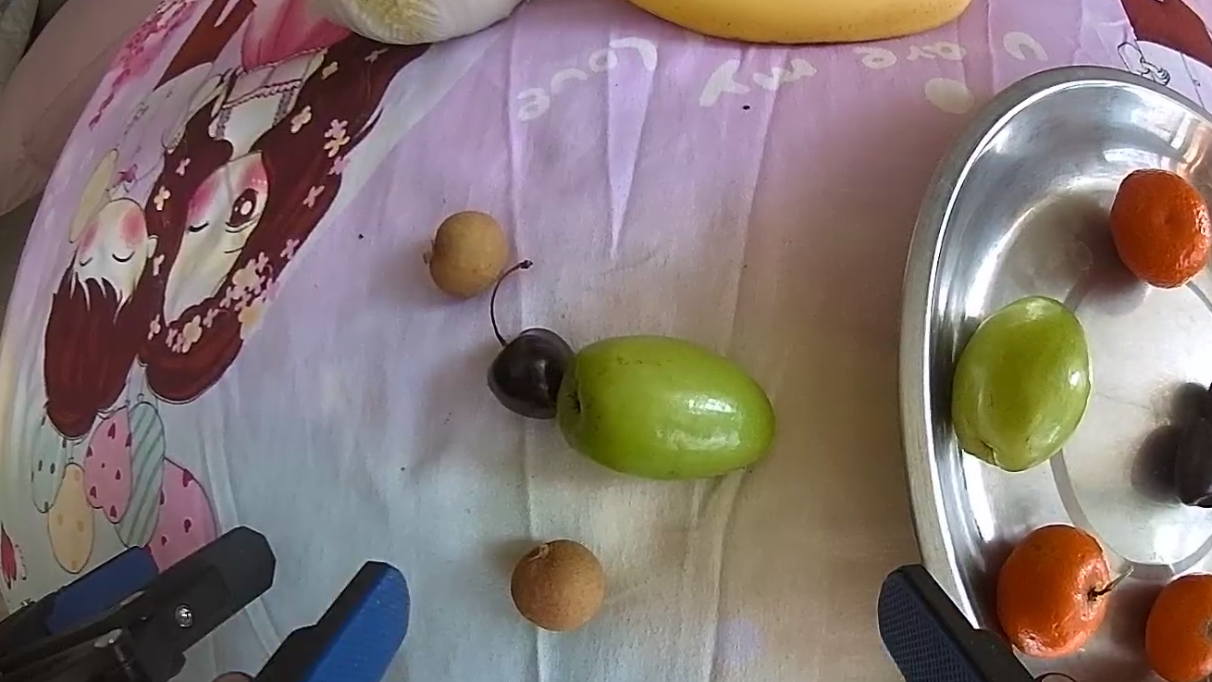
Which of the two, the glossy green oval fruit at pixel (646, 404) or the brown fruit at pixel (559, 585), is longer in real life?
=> The glossy green oval fruit.
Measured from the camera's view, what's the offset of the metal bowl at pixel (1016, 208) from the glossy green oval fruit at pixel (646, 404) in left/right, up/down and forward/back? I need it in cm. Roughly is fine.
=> Right 12 cm; up 6 cm; forward 2 cm.
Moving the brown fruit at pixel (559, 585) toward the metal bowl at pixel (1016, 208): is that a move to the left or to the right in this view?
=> Right.
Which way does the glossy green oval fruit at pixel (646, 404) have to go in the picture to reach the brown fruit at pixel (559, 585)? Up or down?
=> Down.
